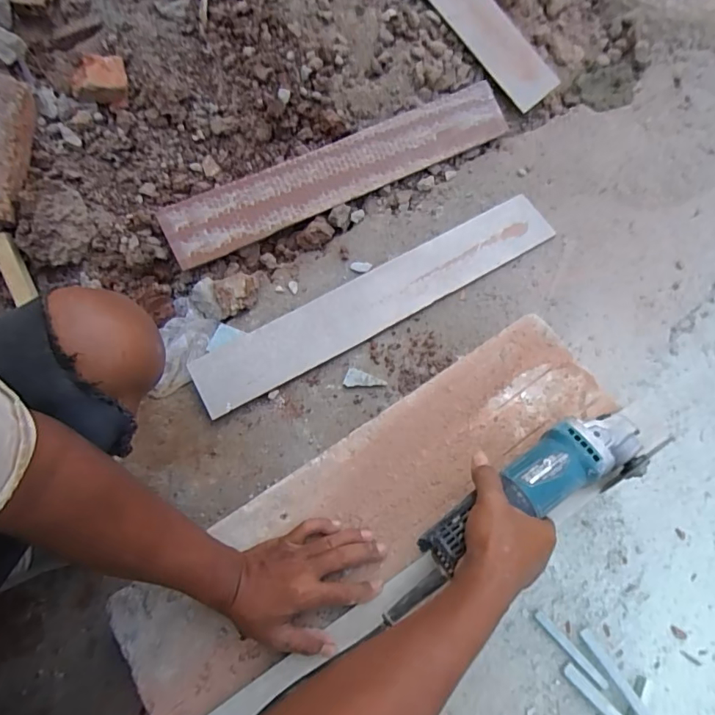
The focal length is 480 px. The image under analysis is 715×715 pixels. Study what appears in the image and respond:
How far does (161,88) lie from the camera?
72.4 centimetres

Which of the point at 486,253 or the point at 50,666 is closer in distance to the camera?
the point at 50,666

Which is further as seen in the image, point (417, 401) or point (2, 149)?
point (2, 149)

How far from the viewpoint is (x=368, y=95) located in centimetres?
82.3

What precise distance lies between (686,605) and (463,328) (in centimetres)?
44.0

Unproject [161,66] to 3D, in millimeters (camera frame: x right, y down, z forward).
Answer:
(-308, -457, 752)

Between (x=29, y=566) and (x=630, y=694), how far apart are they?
27.50 inches

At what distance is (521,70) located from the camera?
2.812ft

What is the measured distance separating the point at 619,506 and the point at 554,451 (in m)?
0.229

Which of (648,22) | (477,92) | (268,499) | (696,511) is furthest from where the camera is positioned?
(648,22)

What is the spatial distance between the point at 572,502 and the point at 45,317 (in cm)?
52.0

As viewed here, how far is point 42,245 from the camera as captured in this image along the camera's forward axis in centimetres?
66.1

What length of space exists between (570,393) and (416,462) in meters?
0.202

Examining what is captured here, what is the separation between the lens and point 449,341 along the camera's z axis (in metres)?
0.714

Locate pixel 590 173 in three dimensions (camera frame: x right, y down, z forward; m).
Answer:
(0.398, -0.314, 0.819)

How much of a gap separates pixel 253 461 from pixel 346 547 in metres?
0.219

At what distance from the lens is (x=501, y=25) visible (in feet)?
2.851

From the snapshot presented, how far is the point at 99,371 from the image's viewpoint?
364mm

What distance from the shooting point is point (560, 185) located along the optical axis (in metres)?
0.814

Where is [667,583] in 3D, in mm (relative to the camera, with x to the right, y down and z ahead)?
(378, 275, 584)

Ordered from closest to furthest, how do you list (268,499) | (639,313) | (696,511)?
(268,499) < (696,511) < (639,313)

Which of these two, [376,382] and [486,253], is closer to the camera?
[376,382]

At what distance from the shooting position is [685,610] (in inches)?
22.61
